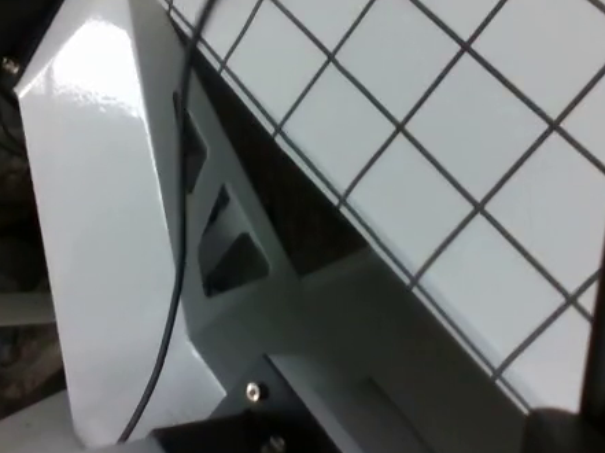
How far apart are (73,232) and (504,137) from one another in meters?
0.291

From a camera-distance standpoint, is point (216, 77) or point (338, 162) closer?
point (338, 162)

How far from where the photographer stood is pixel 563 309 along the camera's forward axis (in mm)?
310

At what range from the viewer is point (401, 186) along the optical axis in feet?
1.149

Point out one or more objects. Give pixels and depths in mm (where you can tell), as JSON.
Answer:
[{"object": "gridded table", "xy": [447, 106], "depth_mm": 340}, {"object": "thin black cable", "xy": [174, 298]}, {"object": "white metal bracket", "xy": [120, 175], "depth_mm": 485}]

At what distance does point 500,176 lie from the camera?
32.6cm

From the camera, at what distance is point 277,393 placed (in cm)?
36.0

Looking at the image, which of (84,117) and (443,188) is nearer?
(443,188)

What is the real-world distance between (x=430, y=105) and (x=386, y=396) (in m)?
0.266

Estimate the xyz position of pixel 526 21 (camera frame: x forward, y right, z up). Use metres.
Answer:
(0.323, 0.085, 0.078)

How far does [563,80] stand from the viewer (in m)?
0.314

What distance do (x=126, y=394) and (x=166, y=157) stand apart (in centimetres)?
17.1

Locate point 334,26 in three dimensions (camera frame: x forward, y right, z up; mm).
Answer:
(373, 14, 89)

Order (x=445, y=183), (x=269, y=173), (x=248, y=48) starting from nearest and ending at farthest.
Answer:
(x=445, y=183) → (x=248, y=48) → (x=269, y=173)

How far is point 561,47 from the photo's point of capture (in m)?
0.315

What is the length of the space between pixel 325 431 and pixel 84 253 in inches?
9.23

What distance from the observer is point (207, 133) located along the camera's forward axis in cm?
51.3

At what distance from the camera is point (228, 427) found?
1.140 ft
